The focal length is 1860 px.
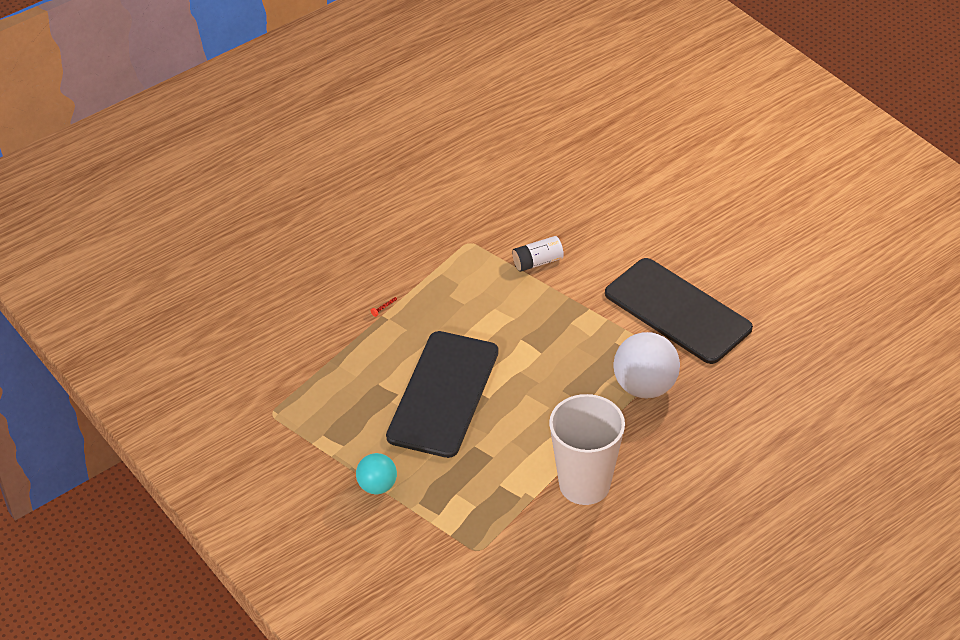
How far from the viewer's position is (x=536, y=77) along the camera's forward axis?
88.04 inches

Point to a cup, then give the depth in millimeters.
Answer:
(586,433), 1801 millimeters

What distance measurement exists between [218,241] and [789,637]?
77.3cm

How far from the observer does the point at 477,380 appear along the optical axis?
1899 mm

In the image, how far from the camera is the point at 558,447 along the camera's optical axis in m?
1.742

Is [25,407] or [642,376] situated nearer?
[642,376]

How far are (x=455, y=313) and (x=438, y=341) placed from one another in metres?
0.051

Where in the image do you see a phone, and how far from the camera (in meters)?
(678, 310), 1.961 meters

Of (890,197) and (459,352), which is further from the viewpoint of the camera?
(890,197)

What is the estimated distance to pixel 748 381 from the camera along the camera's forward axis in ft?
6.245

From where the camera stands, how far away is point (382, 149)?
84.78 inches

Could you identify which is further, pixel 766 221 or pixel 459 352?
pixel 766 221

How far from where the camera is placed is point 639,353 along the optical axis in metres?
1.846

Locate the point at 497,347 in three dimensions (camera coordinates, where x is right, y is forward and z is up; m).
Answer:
(0.018, 1.931, -0.029)

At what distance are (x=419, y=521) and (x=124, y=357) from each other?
0.380 m

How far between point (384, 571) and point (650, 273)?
46.7 cm

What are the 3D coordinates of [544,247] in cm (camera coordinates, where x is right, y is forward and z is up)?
(6.9, 200.4, 7.8)

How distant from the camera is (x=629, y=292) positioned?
1.980m

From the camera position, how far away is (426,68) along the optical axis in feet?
7.386
